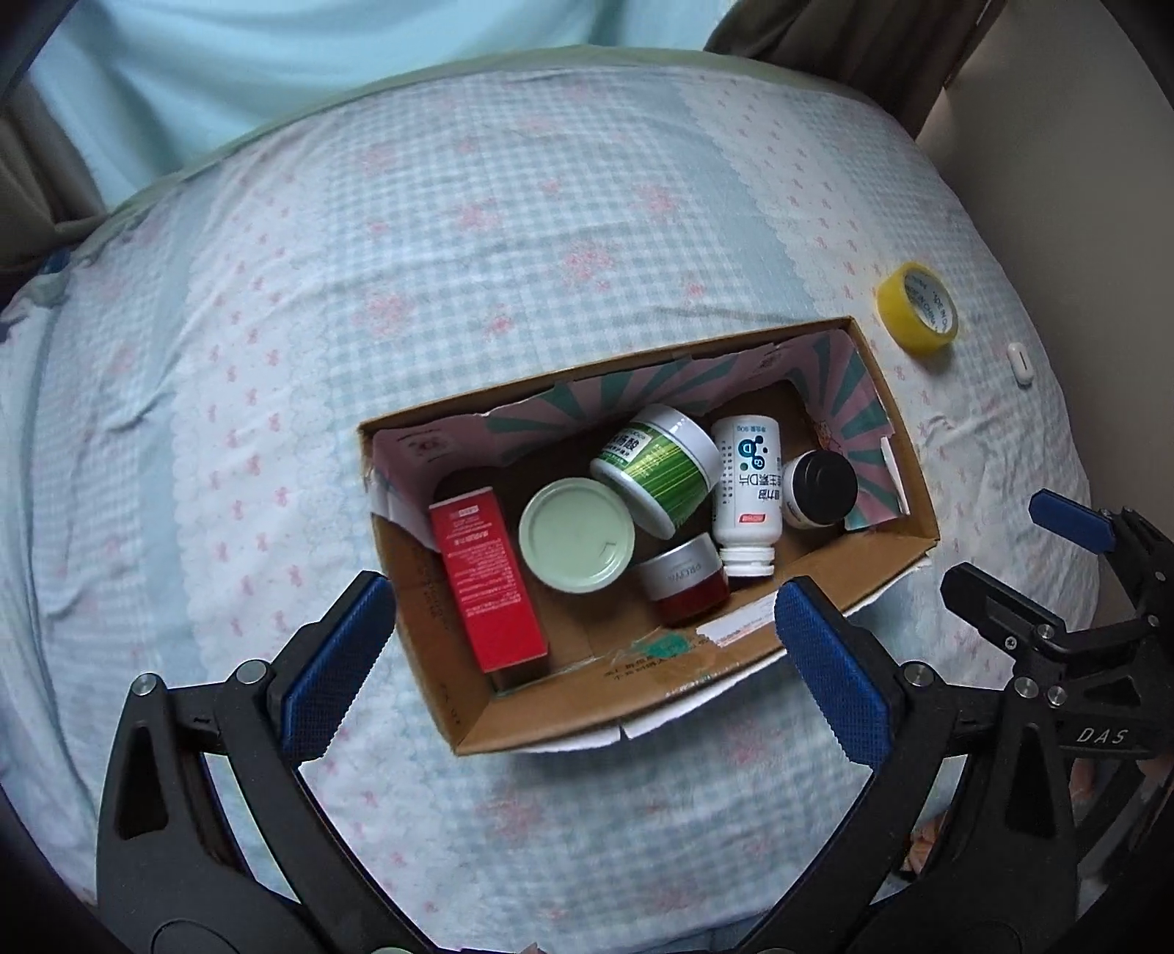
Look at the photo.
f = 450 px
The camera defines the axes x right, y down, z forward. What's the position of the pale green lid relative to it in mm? [-6, 50, 262]
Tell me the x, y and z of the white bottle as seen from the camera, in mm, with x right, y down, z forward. [102, 25, 276]
